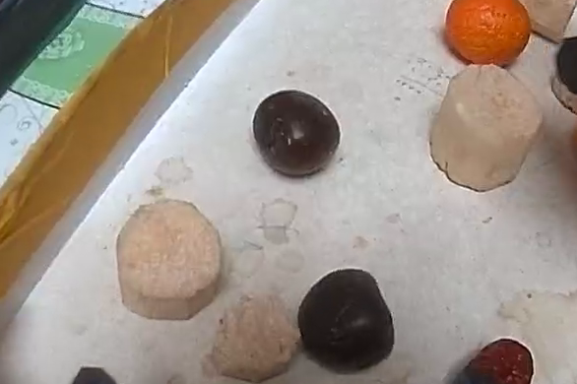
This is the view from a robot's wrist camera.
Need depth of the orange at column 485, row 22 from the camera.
It's 21.7 cm away.
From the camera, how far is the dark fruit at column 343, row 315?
Approximately 14.9 cm.
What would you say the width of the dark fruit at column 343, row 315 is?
The dark fruit at column 343, row 315: about 2.3 cm.
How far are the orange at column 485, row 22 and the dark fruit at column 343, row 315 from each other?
It's about 13.8 cm.
